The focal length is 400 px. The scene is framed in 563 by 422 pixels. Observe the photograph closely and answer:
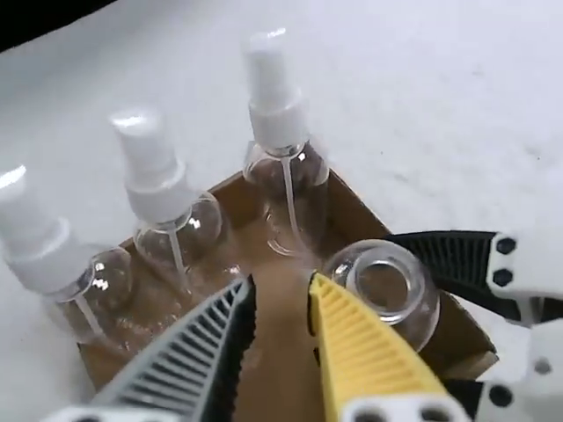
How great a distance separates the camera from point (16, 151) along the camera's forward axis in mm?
302

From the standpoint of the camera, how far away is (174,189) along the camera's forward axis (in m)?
0.154

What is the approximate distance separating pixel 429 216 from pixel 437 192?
0.021 metres

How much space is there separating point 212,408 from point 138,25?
1.231ft

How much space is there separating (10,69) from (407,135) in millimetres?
342

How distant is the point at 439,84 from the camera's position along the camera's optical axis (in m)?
0.325

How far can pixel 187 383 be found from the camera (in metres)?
0.087

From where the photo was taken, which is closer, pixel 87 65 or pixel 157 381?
pixel 157 381

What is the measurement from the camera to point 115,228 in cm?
27.0

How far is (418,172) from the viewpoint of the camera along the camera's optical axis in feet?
0.936

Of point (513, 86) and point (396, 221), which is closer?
point (396, 221)

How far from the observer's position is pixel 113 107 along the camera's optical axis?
0.321 m

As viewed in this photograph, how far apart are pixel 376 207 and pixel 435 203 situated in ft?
0.133

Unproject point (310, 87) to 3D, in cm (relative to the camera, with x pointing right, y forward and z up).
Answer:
(2.3, 32.8, 10.2)

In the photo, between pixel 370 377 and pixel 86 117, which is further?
pixel 86 117

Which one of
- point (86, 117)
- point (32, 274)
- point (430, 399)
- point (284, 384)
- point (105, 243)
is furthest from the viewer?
point (86, 117)

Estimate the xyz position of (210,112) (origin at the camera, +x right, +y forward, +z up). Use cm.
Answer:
(-5.8, 31.8, 7.9)

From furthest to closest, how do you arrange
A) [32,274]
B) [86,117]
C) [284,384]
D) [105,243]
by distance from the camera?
[86,117]
[105,243]
[284,384]
[32,274]

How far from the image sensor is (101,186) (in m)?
0.286

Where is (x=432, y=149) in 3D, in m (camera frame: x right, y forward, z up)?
(0.111, 0.295, 0.045)

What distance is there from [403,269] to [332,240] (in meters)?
0.119

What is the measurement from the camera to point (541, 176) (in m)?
0.281

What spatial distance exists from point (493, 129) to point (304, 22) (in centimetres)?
19.0
